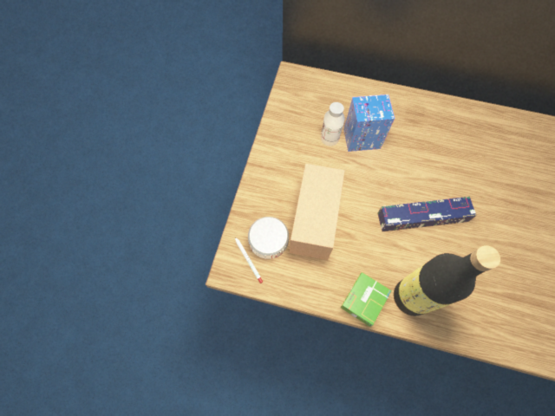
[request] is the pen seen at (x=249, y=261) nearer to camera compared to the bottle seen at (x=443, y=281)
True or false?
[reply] false
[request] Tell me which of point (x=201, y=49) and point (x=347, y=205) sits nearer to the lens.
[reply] point (x=347, y=205)
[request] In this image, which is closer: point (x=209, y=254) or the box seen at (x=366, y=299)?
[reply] the box seen at (x=366, y=299)
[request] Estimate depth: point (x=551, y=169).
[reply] 87.6 cm
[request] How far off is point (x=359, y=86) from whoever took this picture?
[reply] 97.2 cm
